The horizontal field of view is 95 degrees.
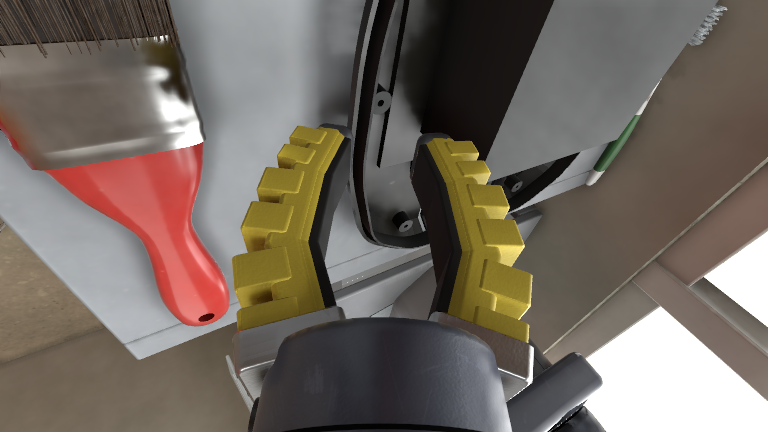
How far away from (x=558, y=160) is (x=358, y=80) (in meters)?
0.214

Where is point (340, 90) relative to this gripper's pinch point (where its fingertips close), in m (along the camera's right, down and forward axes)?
(-0.019, -0.044, 0.037)

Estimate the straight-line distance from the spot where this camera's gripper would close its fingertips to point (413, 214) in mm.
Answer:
135

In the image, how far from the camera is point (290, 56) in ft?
0.451

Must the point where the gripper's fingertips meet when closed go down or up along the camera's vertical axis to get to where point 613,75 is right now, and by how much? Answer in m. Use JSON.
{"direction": "up", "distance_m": 0.050}

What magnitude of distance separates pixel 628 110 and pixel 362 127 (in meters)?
0.149

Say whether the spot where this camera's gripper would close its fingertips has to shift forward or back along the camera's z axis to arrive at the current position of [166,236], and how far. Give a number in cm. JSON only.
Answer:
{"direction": "forward", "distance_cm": 2.8}

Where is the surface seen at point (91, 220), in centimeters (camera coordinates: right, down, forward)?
(-11.8, 0.2, 14.3)

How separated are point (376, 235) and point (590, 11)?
5.84 inches

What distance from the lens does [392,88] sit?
0.162m

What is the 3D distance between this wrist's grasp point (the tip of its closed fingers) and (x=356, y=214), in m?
0.073

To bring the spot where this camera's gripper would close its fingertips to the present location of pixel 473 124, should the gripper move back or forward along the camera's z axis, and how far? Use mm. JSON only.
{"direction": "forward", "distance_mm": 32}

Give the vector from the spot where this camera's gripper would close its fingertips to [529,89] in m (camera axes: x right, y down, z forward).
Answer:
(0.055, -0.036, 0.012)

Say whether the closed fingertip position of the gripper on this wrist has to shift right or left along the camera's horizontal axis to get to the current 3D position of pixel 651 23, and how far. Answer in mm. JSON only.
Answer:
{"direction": "right", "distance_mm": 110}

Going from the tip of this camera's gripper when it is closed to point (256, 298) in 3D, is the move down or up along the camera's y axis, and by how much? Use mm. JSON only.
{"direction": "down", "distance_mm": 31}

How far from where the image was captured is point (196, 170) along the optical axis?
0.448 ft

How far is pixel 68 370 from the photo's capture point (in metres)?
1.318

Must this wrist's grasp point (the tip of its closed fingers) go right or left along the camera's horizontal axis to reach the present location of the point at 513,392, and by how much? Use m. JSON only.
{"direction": "right", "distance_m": 0.027}

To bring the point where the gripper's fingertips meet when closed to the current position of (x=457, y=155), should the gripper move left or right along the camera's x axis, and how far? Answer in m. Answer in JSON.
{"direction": "right", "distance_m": 0.025}

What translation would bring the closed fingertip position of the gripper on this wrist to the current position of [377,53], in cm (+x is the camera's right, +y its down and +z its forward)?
(-0.2, -4.6, 0.5)
